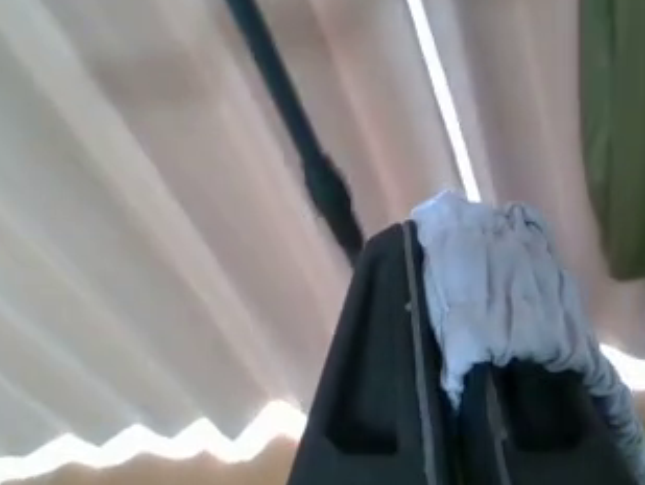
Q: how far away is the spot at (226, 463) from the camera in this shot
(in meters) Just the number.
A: 1.324
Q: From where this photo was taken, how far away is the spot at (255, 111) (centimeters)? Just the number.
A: 76.3
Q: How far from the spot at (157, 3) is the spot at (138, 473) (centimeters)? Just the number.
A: 102.1
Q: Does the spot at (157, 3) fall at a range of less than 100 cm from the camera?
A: yes
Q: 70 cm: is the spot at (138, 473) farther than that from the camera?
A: yes
